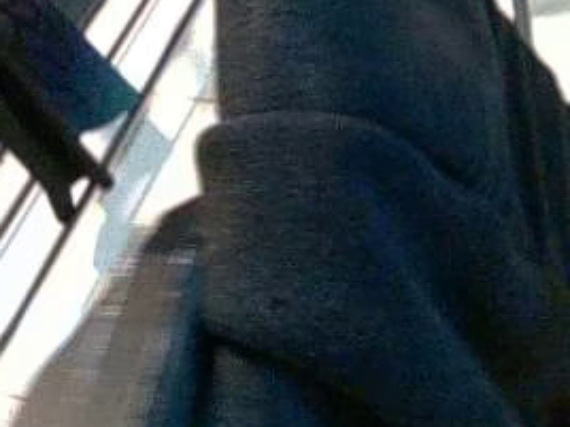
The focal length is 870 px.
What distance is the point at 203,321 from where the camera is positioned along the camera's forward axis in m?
0.087

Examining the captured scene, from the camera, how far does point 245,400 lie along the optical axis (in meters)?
0.084

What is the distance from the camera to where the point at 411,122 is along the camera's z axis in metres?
0.108

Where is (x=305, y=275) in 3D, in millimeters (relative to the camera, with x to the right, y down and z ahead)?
(2, 6, 87)

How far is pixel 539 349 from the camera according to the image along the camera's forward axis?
0.347ft

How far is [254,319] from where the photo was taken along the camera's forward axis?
0.086 metres

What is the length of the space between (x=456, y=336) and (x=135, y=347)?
33 millimetres

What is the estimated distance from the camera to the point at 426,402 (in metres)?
0.087

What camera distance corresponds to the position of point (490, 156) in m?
0.109

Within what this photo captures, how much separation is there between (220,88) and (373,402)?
0.137ft

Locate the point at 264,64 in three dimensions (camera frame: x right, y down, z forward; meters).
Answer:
(-0.002, -0.018, 0.102)

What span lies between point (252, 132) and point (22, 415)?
0.038 meters

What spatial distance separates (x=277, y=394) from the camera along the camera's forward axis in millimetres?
85

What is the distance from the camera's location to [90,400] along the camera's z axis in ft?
0.257

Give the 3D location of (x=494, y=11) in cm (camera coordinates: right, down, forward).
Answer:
(3.9, -3.7, 15.3)
